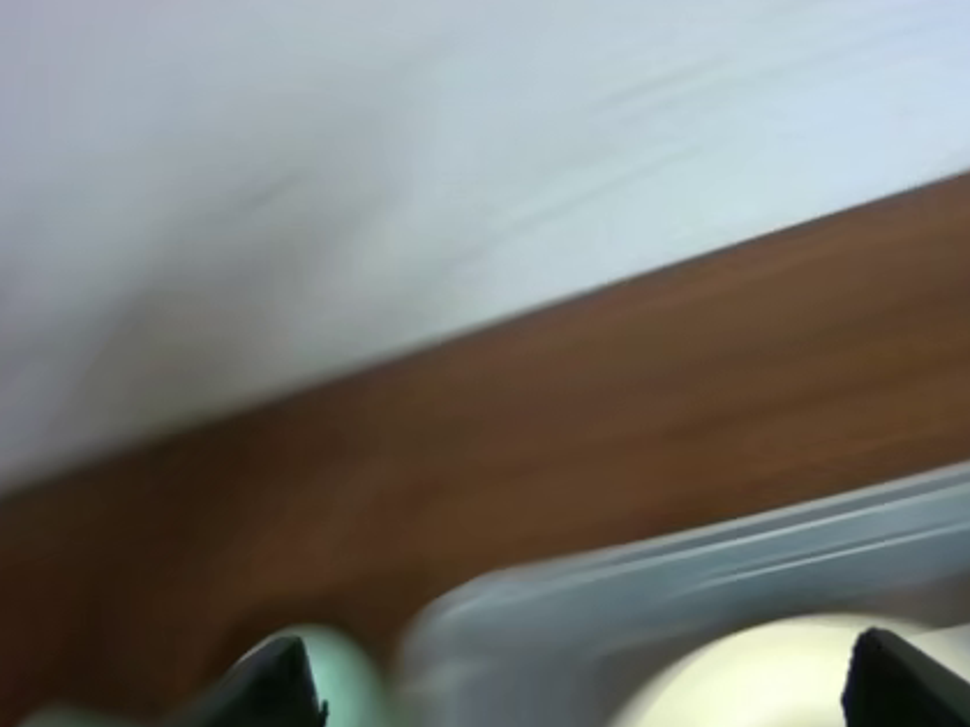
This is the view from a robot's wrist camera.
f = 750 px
Is the container at column 936, row 548 positioned to the left or right of the gripper in this frame?
(1) right
(2) left
Answer: (1) right
How far must the end effector move forward until its tips are level with the container at column 936, row 548?
(1) 18.1 cm
(2) 10.9 cm
Answer: (1) 18.1 cm
